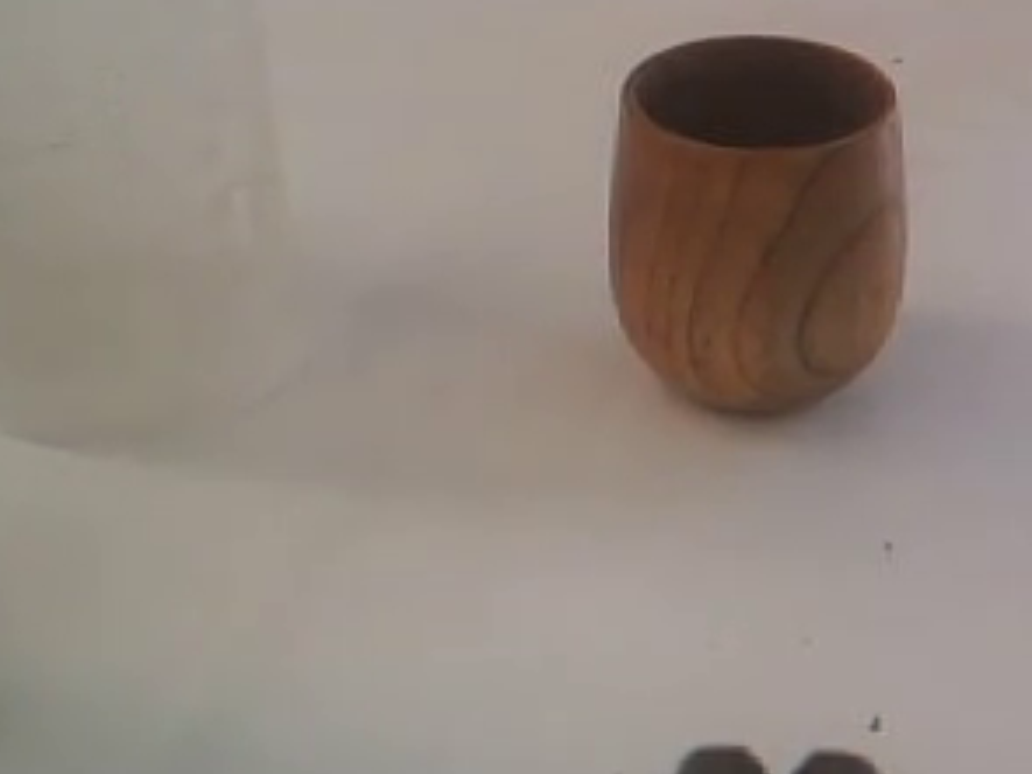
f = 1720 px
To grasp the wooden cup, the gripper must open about seven centimetres.
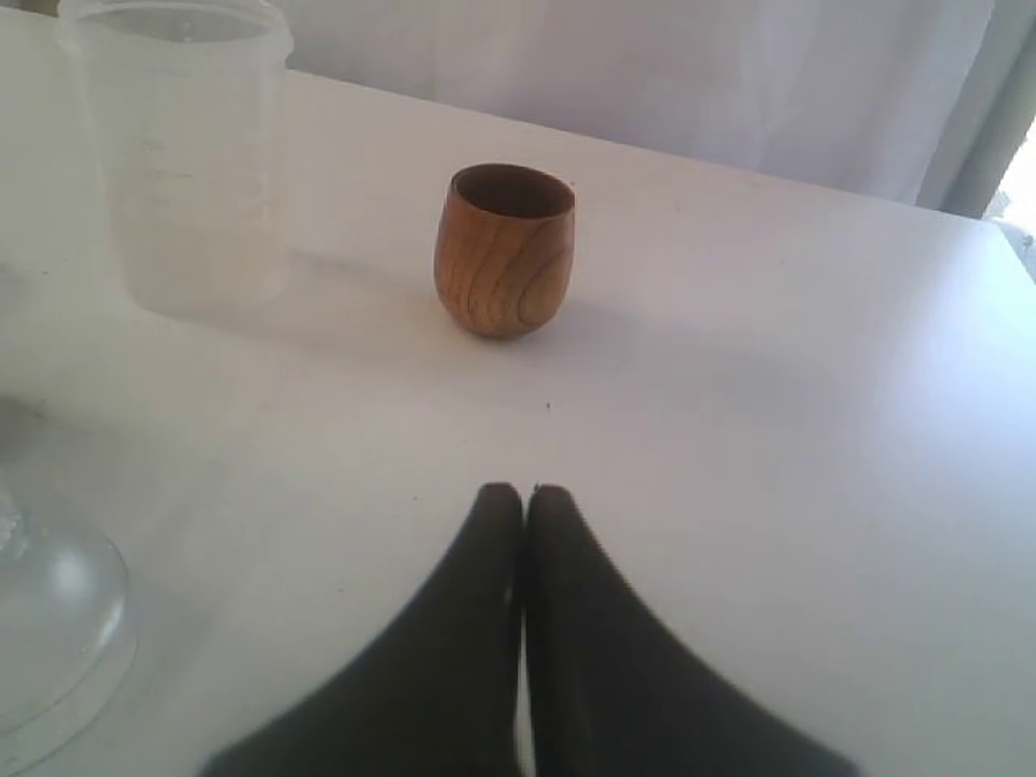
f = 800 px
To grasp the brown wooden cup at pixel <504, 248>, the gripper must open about seven centimetres.
